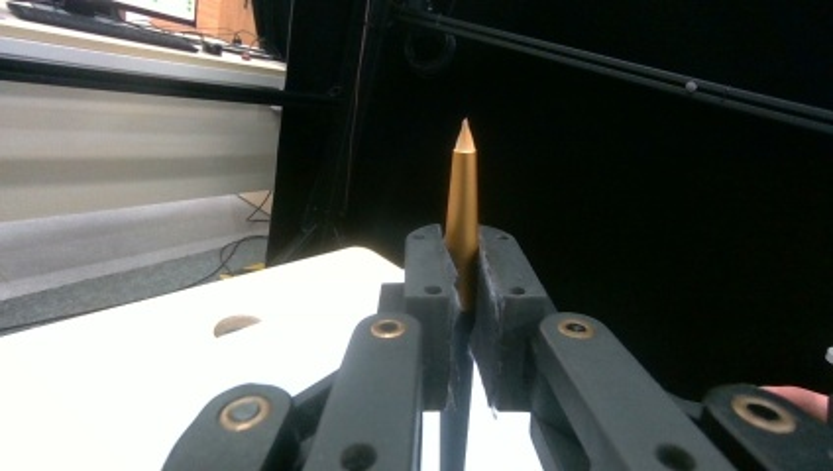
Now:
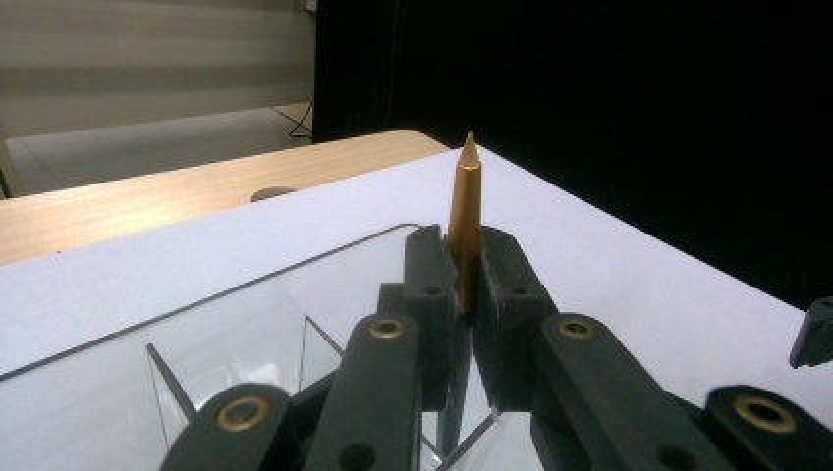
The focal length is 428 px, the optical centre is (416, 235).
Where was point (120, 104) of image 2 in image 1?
[77, 193]
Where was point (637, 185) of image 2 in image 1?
[570, 282]
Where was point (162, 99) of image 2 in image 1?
[121, 188]
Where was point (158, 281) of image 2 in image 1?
[129, 427]
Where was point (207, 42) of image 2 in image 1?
[172, 136]
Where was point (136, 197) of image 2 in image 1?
[107, 332]
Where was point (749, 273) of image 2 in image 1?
[670, 364]
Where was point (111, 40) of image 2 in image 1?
[76, 134]
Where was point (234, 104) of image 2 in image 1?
[194, 193]
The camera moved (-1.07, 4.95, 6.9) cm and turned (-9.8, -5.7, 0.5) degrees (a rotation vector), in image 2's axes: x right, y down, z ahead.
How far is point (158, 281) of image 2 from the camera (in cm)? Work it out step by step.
Match in image 1: (129, 427)
Lens distortion: small
With the camera's turn undone = (129, 427) rotated by (9.8, 5.7, -0.5) degrees = (202, 339)
Parallax in y = 339 − 281 = 58 px
Pixels from centre = 339 − 235 = 104 px
Depth = (focal length × move down − pixels from centre × move ahead) ÷ parallax = (428 × 4.95 − 104 × 6.9) ÷ 58 = (2118.6 − 717.6) ÷ 58 = 1401 ÷ 58 = 24.2 cm
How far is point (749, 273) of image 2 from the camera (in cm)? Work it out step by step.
Match in image 1: (670, 364)
Lens distortion: small
With the camera's turn undone = (670, 364) rotated by (9.8, 5.7, -0.5) degrees = (721, 291)
Parallax in x = 721 − 749 = -28 px
Pixels from centre = 721 − 416 = 305 px
Depth = (focal length × move right − pixels from centre × move ahead) ÷ parallax = (428 × (-1.07) − 305 × 6.9) ÷ (-28) = (-457.96 − 2104.5) ÷ (-28) = -2562.46 ÷ (-28) = 91.5 cm
